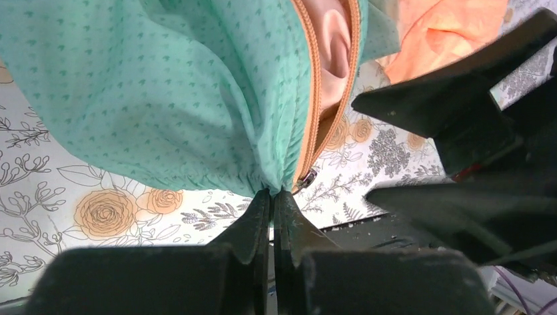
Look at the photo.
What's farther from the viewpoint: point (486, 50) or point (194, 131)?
I think point (486, 50).
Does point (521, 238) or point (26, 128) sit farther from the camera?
Point (26, 128) is further away.
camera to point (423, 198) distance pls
The camera is 14.6 centimetres from point (423, 198).
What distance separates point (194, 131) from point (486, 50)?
approx 19.0 centimetres
